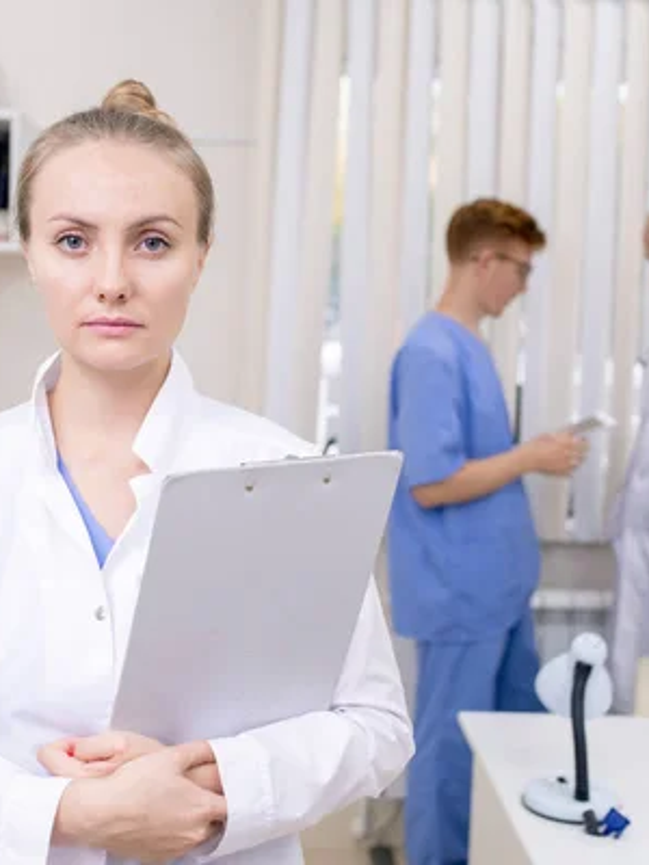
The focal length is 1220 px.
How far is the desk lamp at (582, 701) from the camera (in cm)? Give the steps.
Opposite edges: (590, 632), (565, 823)
Physical span ~ 27.3 cm
Span in pixels = sqrt((590 - 565)**2 + (823 - 632)**2) = 193 px
Distance = focal length * physical span / span in pixels = 1220 * 27.3 / 193 = 172.6 cm
